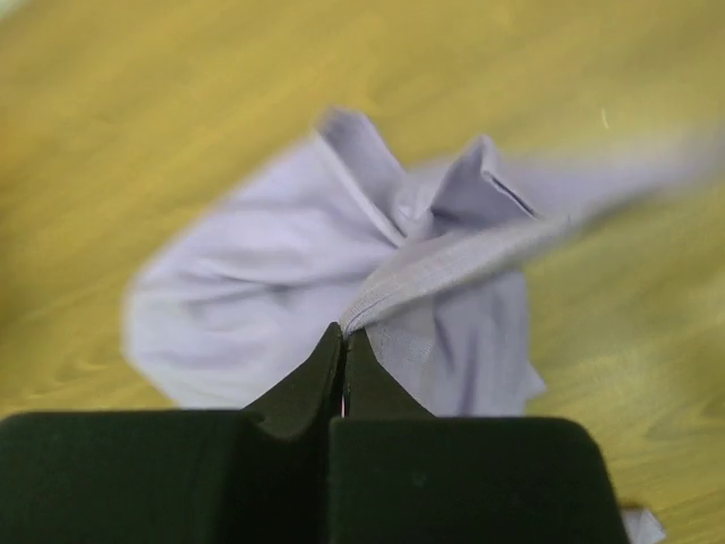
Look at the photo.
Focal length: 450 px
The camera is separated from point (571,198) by 289 mm.
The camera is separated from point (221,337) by 327 mm.
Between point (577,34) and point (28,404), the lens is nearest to point (577,34).
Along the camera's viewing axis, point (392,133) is 315 mm out.
